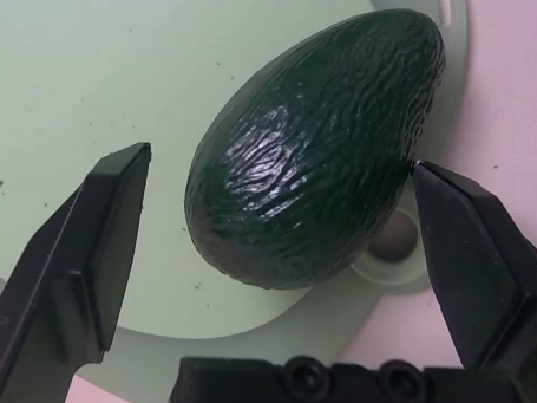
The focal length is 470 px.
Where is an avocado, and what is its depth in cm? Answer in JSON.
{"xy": [302, 164], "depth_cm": 11.0}
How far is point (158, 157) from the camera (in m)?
0.18
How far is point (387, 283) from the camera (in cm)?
17.0
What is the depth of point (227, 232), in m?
0.12
